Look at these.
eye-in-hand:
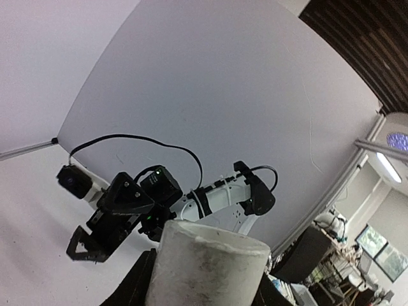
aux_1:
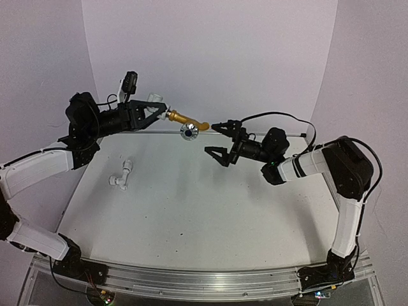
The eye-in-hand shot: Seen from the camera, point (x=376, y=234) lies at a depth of one hundred forty inches.
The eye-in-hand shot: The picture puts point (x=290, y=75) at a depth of twenty-eight inches.
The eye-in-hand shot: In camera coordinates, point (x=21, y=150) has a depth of twenty-three inches.
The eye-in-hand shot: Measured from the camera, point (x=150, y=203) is eleven inches away.
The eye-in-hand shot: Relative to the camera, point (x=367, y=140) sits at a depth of twenty-six inches.
